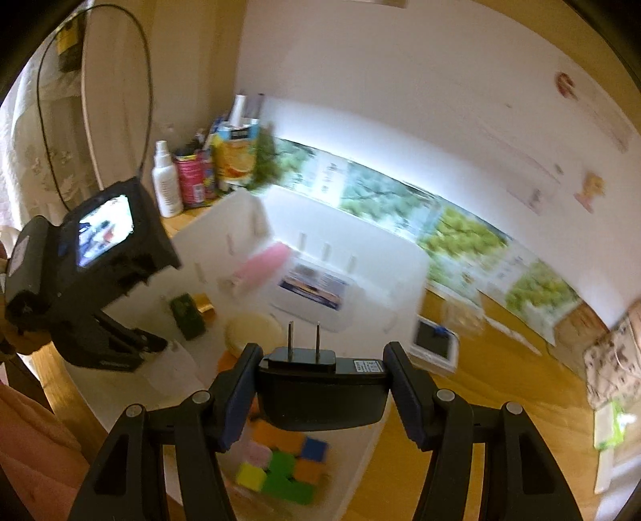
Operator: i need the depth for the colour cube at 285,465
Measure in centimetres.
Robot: About 13.6 cm.
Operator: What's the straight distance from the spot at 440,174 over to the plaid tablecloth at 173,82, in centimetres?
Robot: No plaid tablecloth in this image.
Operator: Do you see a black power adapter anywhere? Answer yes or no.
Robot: Yes.
